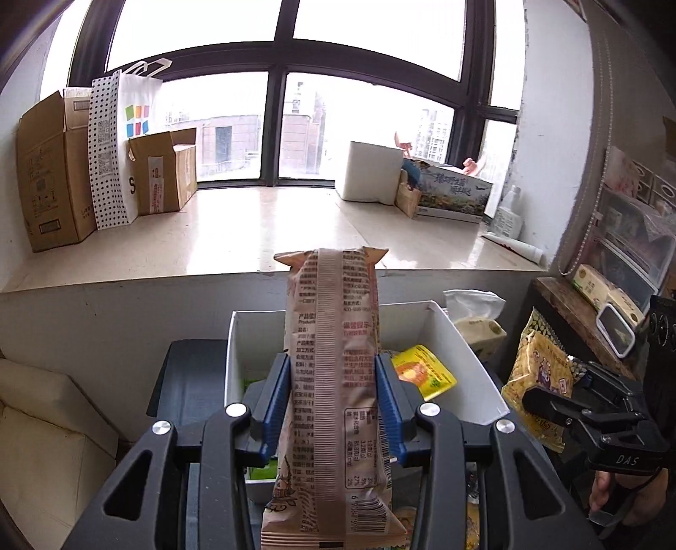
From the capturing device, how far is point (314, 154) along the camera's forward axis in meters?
0.806

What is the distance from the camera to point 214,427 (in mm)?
69

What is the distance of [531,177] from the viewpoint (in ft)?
1.852

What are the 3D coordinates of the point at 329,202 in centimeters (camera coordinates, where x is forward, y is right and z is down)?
(69.2, -1.1, -25.1)

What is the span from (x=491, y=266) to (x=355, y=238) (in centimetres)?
31.4

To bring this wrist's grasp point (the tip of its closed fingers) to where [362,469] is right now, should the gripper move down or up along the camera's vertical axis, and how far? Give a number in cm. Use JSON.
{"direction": "down", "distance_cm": 3.9}

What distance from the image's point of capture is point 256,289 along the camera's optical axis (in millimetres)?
380

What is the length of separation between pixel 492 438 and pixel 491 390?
0.240m

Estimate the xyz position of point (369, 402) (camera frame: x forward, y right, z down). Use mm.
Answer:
(106, 16, 48)

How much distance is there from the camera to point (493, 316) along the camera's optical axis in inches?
15.79

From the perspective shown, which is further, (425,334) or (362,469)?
(425,334)

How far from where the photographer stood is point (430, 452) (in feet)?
0.212

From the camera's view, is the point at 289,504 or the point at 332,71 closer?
the point at 289,504

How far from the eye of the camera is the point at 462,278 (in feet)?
1.548

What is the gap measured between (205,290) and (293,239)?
0.188m

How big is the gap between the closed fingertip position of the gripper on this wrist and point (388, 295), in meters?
0.333

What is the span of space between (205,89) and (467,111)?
0.958m

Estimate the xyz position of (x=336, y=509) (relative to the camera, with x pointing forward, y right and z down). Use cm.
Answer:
(8.4, 0.1, 9.3)

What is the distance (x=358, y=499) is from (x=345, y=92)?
0.975 meters

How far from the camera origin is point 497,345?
1.332 ft

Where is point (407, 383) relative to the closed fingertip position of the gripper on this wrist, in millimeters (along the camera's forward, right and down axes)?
(-33, 30, 1)

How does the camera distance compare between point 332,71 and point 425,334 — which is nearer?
point 425,334

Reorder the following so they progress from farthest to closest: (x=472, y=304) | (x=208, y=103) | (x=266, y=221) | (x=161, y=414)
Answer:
(x=208, y=103), (x=266, y=221), (x=472, y=304), (x=161, y=414)

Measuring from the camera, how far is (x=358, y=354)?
11.5 cm

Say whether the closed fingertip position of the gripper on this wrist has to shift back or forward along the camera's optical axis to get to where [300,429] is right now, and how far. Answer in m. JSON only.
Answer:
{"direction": "back", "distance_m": 0.032}

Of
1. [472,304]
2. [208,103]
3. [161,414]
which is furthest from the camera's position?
[208,103]

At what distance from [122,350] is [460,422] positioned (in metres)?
0.553
